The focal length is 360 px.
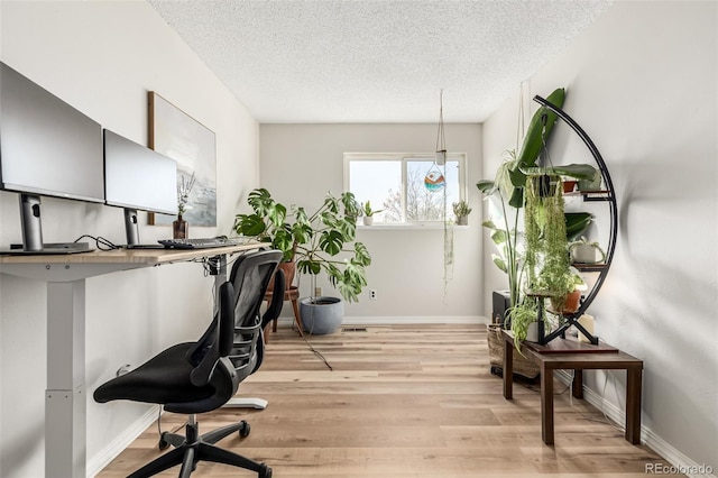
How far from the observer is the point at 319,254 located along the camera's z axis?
418 centimetres

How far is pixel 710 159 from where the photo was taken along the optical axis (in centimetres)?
147

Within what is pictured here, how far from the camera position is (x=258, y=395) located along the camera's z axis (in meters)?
2.35

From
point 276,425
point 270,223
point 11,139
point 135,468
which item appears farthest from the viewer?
point 270,223

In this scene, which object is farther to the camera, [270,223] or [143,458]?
[270,223]

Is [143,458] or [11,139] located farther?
[143,458]

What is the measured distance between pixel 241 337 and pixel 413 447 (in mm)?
1029

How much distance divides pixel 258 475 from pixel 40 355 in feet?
3.19

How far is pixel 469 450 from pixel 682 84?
194 cm

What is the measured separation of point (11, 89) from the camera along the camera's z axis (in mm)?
1023

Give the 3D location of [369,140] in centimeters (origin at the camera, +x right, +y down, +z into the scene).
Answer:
(12, -114, 419)

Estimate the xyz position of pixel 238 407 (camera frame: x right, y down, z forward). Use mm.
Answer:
(-729, 1020, 2174)

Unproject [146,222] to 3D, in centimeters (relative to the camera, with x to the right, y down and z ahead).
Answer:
(-119, -9, 201)

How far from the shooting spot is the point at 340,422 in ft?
6.61

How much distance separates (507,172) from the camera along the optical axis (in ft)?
8.34

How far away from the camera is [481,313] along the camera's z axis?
4188 millimetres

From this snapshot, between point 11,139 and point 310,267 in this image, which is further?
point 310,267

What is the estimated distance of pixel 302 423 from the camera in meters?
2.00

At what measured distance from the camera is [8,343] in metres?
1.23

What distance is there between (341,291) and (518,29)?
2.47 meters

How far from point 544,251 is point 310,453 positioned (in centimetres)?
158

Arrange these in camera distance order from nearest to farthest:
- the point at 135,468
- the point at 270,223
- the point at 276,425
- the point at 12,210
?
the point at 12,210 < the point at 135,468 < the point at 276,425 < the point at 270,223

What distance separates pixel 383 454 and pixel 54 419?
1318 mm
